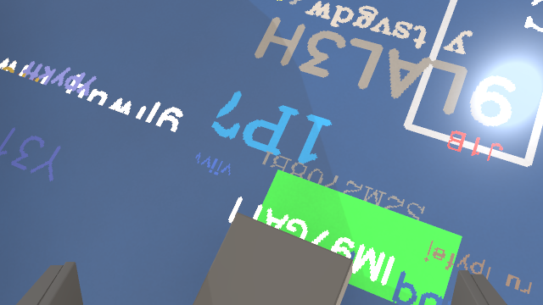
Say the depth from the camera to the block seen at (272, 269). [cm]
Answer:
11.5
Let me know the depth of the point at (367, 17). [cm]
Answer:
16.4
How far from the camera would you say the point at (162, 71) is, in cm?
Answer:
16.7
